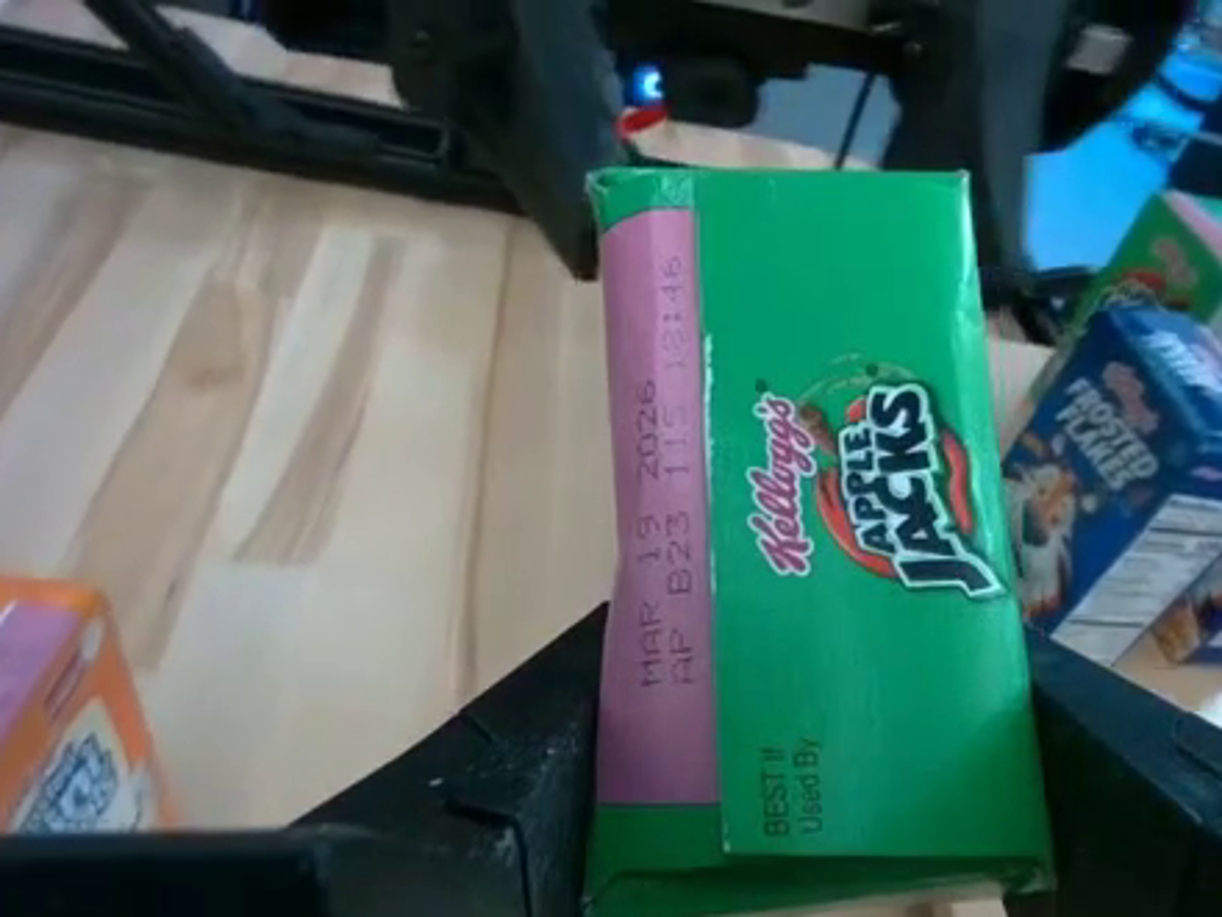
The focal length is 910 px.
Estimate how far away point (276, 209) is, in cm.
49.5
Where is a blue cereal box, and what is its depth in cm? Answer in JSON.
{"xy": [1156, 454], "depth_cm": 28.2}
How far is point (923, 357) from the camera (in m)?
0.089
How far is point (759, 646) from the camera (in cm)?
8.1
